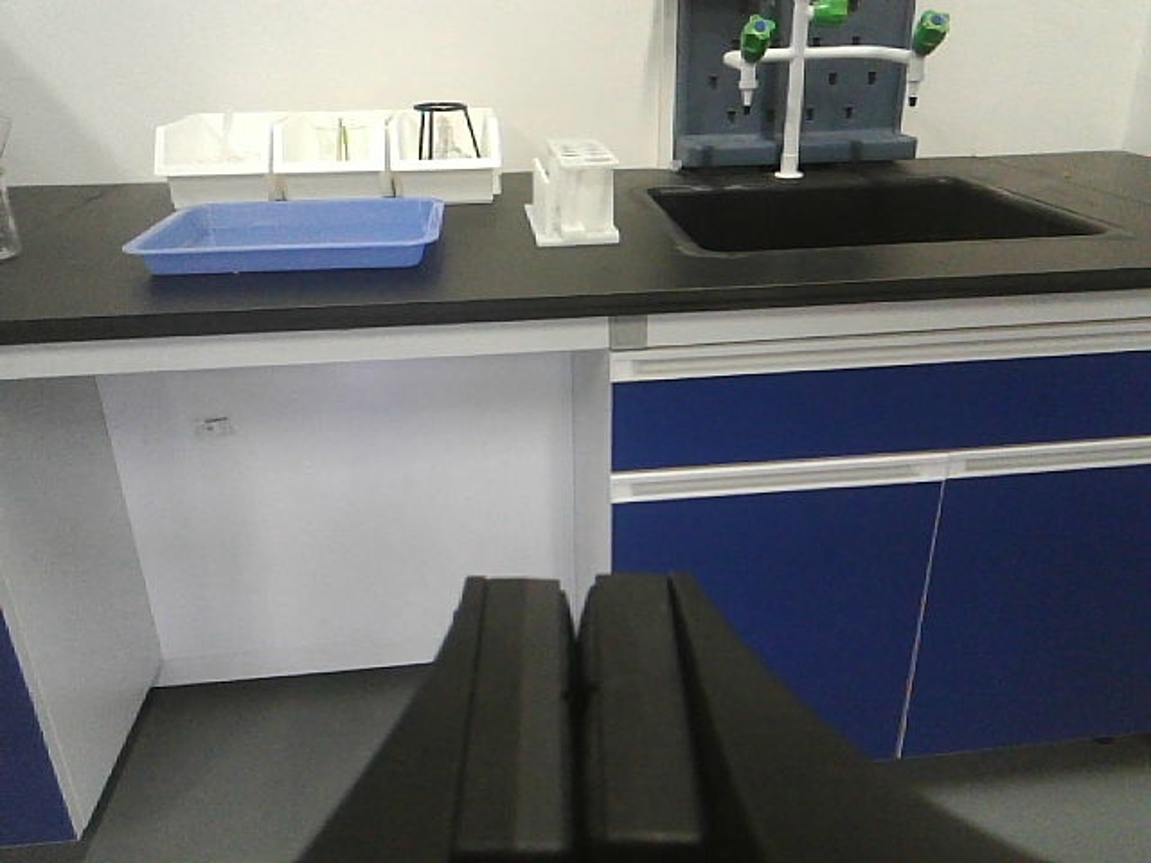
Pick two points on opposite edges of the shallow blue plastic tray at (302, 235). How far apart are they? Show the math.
Physical size ~ 32.9 cm
Edge pixels: (133, 240), (439, 231)
Apparent size = sqrt((439 - 133)**2 + (240 - 231)**2) = 306 px
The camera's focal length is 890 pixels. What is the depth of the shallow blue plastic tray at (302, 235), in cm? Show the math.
Depth = focal length * physical size / apparent size = 890 * 32.9 / 306 = 95.7 cm
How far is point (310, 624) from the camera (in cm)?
143.5
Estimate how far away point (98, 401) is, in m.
1.242
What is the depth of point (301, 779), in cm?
129.0
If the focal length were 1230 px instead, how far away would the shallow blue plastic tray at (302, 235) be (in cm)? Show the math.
Depth = focal length * physical size / apparent size = 1230 * 32.9 / 306 = 132.2 cm
